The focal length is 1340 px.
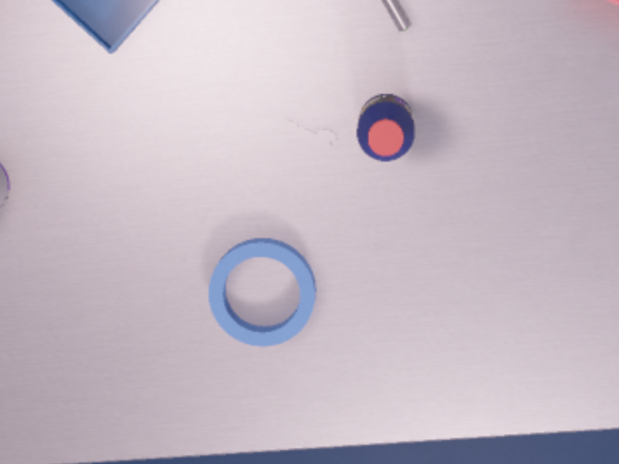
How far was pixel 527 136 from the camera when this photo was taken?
128.8cm

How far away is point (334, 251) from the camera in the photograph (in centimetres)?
132.0

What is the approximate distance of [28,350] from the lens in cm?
135.7

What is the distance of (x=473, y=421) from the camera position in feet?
4.412

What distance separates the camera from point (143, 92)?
130.1 centimetres
